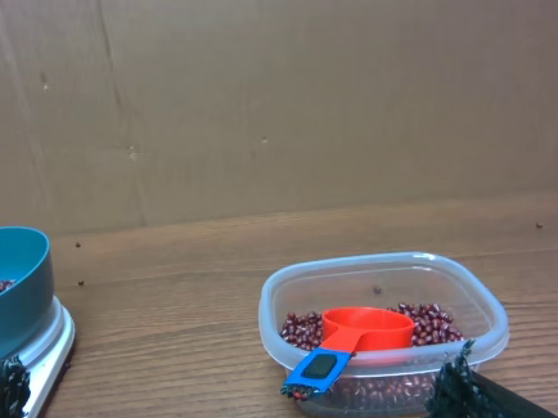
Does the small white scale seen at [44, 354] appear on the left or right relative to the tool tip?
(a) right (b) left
b
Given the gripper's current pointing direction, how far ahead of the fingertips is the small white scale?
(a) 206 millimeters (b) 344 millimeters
a
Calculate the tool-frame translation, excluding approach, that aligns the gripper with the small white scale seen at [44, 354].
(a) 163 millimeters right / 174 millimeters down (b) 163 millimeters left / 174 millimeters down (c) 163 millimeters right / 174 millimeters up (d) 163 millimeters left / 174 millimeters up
b
